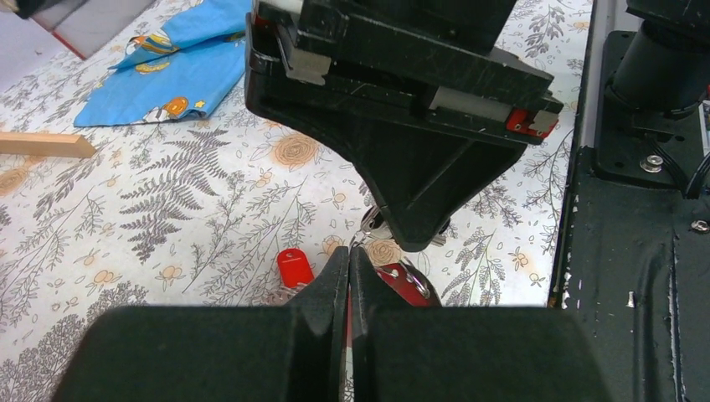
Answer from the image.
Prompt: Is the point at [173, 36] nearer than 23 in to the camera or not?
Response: yes

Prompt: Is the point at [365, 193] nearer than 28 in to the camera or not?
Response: yes

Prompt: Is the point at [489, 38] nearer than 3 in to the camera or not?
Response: no

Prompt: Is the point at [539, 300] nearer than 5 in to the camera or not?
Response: no

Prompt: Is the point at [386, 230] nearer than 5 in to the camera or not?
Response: no

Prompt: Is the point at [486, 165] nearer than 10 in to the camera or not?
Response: yes

